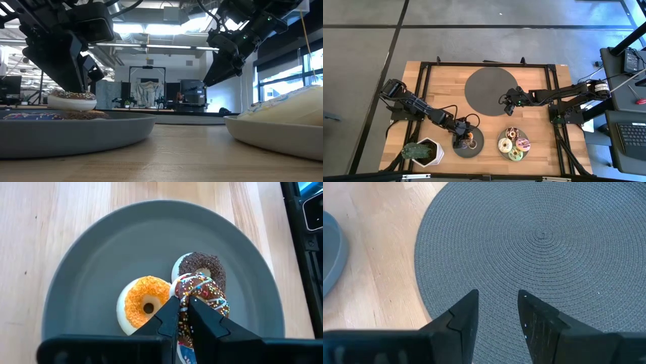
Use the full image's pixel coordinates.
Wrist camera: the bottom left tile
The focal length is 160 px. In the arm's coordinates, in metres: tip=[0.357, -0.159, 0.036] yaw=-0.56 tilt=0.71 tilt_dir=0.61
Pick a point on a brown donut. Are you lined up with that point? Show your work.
Brown donut: pixel (202, 266)
Going straight down, the gripper lands at: (157, 308)
Error right in the image ≈ 0.032 m
Error up in the image ≈ 0.035 m
Image right, in the arm's axes = (cos(yaw), sin(yaw)) = (cos(-0.56), sin(-0.56)) = (0.847, -0.531)
Image up, in the arm's axes = (-sin(yaw), cos(yaw)) = (0.531, 0.847)
Move = error right · image right + error up · image up = 0.032 · (0.847, -0.531) + 0.035 · (0.531, 0.847) = (0.046, 0.013) m
Goal = tip + move = (0.357, -0.159) + (0.046, 0.013) = (0.403, -0.146) m
Length of the move = √(0.046² + 0.013²) = 0.048 m
Lined up (within 0.02 m)? 0.048 ≥ 0.02, so no
